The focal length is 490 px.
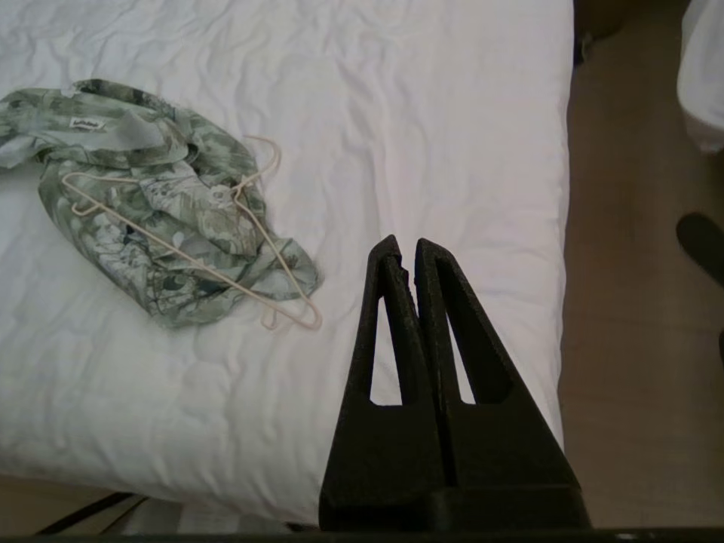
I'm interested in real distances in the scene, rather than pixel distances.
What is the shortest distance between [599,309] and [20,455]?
1.181 meters

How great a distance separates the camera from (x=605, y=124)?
142.7 cm

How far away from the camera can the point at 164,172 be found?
663mm

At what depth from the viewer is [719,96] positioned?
3.048 feet

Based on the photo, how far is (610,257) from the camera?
1246 millimetres

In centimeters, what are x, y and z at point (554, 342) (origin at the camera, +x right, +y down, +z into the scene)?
(25.3, 9.4, 62.6)

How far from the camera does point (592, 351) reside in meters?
1.149

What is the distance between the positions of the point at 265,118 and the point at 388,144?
0.200m

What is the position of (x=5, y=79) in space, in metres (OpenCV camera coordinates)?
(-0.600, -0.323, 0.824)

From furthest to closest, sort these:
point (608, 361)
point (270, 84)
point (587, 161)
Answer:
point (587, 161)
point (608, 361)
point (270, 84)

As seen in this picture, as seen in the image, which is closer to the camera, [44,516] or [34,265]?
[34,265]

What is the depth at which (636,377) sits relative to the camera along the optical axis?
3.653 ft

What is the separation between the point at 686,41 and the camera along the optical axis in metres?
0.988

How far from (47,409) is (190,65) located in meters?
0.570

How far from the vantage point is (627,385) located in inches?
43.61

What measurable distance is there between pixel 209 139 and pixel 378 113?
0.253m

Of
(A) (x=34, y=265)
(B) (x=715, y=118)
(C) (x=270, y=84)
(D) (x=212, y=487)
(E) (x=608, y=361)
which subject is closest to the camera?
(D) (x=212, y=487)

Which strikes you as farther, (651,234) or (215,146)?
(651,234)

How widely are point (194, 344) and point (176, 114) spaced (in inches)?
13.93

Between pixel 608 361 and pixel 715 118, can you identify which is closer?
pixel 715 118

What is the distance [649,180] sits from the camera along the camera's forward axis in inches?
52.36

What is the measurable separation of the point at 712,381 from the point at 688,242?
1.179 feet

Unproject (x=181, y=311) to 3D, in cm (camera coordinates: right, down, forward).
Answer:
(-22.2, 4.9, 59.9)
